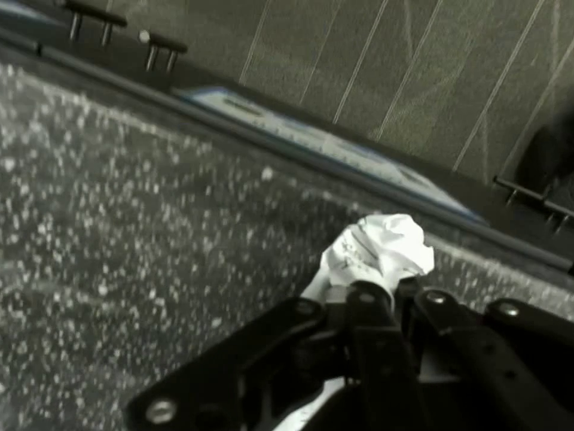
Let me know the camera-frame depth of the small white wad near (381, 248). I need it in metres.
0.154 meters
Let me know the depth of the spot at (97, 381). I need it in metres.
0.191 meters
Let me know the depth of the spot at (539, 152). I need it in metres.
0.994 meters
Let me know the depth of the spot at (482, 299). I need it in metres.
0.176 meters
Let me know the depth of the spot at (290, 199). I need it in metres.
0.164 meters
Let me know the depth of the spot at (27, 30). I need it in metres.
0.358 meters
